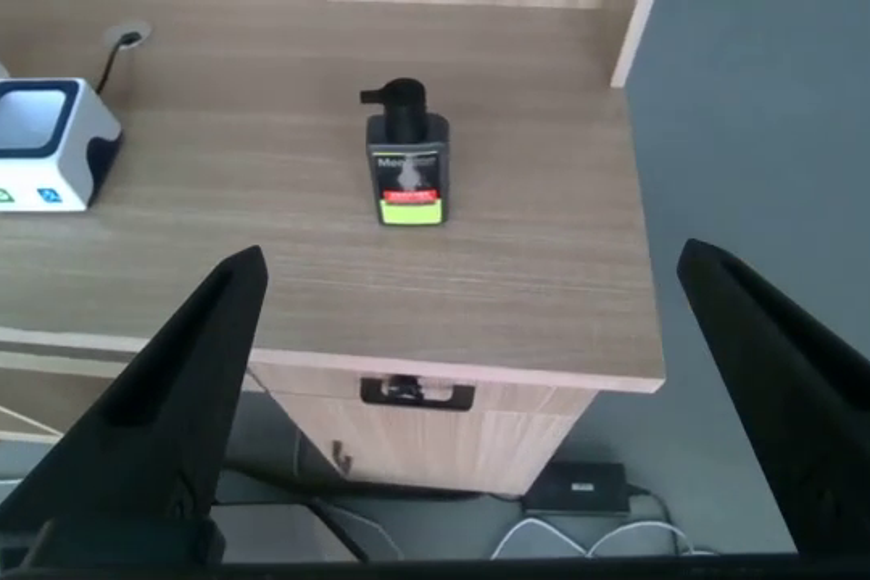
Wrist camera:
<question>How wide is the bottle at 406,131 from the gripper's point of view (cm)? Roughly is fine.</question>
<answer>approximately 6 cm</answer>
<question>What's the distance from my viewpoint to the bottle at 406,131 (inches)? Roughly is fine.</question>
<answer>approximately 15 in</answer>
